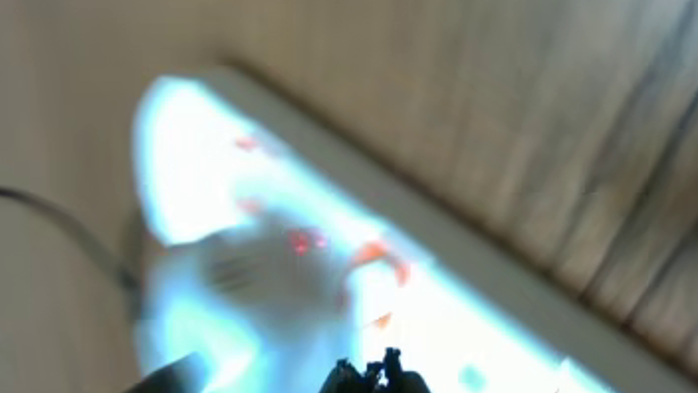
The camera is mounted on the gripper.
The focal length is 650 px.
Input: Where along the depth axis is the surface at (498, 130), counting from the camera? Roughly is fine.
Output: 14 cm
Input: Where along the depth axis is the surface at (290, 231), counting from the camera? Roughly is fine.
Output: 17 cm
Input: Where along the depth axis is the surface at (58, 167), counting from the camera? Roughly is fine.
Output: 41 cm
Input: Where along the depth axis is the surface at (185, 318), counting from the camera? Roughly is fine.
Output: 16 cm
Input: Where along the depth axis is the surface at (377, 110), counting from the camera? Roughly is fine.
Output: 17 cm
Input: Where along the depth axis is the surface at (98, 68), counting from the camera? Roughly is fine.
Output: 30 cm
